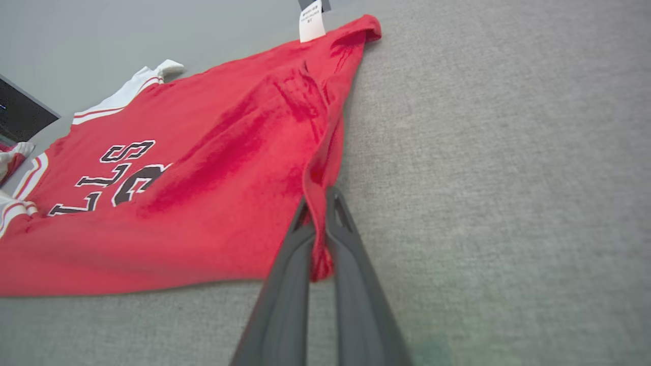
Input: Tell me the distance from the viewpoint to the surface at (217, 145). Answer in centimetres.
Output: ~16.7 centimetres
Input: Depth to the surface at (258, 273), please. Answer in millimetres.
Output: ~121 millimetres
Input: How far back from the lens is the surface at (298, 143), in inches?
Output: ~6.1 inches
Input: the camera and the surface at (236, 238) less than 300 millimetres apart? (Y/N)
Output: Y
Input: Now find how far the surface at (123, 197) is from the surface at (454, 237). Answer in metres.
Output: ~0.226 metres
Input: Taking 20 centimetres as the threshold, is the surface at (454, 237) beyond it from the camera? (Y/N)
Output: N
